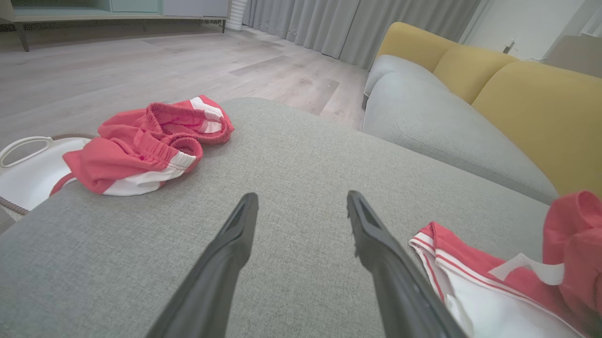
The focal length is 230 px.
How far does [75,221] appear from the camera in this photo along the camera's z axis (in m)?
0.18

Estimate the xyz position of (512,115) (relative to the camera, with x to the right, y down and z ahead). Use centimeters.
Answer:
(100.8, -30.4, 105.4)

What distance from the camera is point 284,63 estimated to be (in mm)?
2302

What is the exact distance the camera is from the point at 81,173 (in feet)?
0.68

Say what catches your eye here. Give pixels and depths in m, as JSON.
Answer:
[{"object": "garment", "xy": [494, 291], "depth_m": 0.202}]

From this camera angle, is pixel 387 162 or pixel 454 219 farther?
pixel 387 162

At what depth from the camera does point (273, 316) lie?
0.539 ft

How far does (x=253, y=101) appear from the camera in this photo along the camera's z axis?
0.47 m

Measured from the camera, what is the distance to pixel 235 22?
2901 millimetres

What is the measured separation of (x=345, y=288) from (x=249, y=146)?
0.689ft

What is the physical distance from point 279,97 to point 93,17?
1.23 meters

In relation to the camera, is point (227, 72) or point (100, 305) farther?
point (227, 72)

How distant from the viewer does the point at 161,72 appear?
4.330 ft

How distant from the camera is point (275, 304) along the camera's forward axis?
0.17 metres

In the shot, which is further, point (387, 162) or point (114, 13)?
point (114, 13)

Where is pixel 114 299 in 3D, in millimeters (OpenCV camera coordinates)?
(-126, 81, 149)

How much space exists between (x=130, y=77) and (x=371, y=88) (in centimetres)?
153.8

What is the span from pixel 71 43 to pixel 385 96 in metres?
1.88
